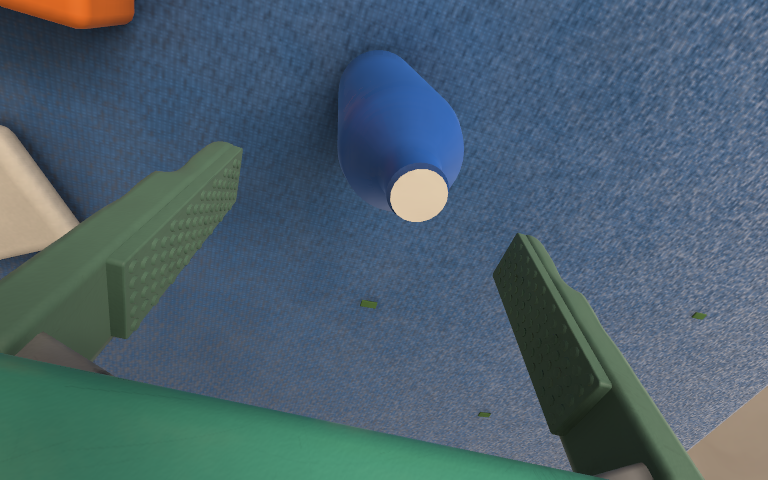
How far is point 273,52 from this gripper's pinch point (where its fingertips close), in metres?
0.17

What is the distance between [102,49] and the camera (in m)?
0.24

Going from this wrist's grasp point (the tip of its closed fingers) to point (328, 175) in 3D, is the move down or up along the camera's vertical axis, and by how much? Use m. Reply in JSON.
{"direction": "up", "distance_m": 0.042}

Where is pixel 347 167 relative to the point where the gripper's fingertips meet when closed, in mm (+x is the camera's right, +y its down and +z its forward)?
(-13, -22, 14)

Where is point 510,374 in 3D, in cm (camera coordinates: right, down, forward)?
(15.0, 15.9, 45.5)

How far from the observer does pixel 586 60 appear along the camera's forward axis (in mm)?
274

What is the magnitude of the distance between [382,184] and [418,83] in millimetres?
51

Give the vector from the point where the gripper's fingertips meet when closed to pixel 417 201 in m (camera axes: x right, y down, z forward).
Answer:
(0.013, -0.005, -0.014)

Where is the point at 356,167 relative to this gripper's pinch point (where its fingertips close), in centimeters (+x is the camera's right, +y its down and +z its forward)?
(-0.9, -2.1, 1.0)

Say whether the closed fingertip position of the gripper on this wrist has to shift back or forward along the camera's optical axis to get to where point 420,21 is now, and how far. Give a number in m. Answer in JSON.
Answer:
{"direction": "forward", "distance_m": 0.105}

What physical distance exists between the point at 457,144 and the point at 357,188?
46mm

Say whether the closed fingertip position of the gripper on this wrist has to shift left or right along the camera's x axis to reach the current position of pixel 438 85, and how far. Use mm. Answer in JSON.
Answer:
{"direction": "right", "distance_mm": 41}

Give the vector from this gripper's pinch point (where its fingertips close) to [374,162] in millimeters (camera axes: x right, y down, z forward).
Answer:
(-2, -21, 2)

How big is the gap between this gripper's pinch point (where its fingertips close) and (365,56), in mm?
144

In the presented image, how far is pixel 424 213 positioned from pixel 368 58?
0.14m

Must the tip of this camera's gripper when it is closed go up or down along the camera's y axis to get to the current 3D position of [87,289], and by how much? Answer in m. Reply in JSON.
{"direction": "down", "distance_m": 0.018}

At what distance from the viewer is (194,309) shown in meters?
0.36

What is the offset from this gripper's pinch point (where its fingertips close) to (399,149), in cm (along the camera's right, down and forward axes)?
(0.8, -2.4, -0.7)

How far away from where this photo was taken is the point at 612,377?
91 millimetres

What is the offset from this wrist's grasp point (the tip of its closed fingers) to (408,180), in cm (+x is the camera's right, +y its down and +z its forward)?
(1.0, -1.1, -1.9)
